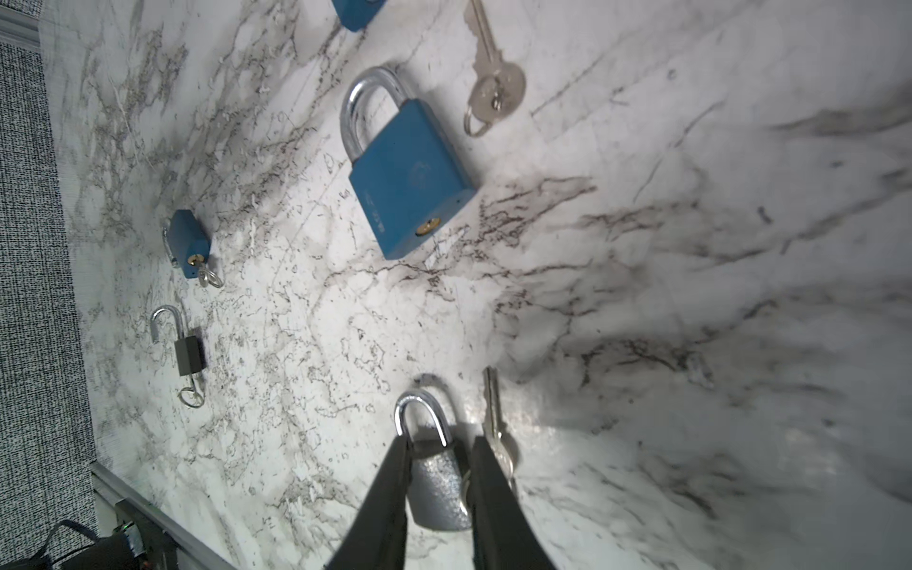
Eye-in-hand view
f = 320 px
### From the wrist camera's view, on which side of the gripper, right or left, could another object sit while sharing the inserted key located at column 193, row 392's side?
left

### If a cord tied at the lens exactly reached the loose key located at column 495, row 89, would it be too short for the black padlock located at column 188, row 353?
yes

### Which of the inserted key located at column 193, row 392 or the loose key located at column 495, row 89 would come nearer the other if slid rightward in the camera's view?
the inserted key

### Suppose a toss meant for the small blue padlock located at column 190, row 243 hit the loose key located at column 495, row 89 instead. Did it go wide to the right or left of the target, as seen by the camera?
right

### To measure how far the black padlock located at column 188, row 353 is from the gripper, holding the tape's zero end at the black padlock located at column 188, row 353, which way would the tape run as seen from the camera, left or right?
right

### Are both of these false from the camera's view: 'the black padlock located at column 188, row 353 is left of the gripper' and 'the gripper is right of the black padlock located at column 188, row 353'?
no

